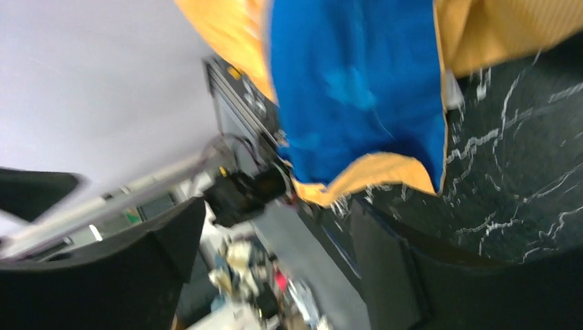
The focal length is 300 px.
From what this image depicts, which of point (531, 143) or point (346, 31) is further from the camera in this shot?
point (531, 143)

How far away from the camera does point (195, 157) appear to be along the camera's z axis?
84.5cm

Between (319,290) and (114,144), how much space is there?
0.576 meters

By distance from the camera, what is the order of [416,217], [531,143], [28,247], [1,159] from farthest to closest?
[28,247] → [1,159] → [416,217] → [531,143]

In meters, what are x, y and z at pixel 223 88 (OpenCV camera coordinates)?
(-0.148, -0.173, 0.645)

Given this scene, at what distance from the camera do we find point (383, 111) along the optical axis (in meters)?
0.190

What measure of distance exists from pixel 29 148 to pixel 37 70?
0.169 m

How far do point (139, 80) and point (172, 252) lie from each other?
0.589 meters

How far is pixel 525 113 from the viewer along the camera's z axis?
17.8 centimetres

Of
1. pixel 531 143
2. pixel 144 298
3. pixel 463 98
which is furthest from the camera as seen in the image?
pixel 463 98

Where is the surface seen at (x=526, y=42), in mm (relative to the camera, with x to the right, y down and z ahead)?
(122, -65, 153)

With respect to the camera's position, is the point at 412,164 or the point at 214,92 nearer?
the point at 412,164

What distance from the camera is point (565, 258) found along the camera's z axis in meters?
0.038

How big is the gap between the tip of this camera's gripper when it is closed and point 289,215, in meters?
0.501

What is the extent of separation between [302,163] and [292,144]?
4.3 centimetres

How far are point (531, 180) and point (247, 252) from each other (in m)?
1.421

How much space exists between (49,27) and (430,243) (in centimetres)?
59.3

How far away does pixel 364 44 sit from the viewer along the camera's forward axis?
0.519 feet

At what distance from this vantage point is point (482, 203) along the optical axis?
0.230 metres

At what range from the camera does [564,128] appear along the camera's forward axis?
0.165 metres

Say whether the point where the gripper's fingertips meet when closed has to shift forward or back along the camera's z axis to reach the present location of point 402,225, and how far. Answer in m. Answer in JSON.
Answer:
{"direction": "back", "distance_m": 0.046}

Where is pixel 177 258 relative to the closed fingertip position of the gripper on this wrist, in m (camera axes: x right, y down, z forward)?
(-0.035, 0.016, -0.039)

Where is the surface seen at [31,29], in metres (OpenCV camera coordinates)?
(-0.385, -0.205, 0.437)

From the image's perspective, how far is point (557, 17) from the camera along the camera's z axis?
138mm

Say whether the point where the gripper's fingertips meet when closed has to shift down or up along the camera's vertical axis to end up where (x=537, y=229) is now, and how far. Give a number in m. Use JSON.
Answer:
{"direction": "down", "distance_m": 0.025}

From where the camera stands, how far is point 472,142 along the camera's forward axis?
215 millimetres

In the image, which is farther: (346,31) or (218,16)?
(218,16)
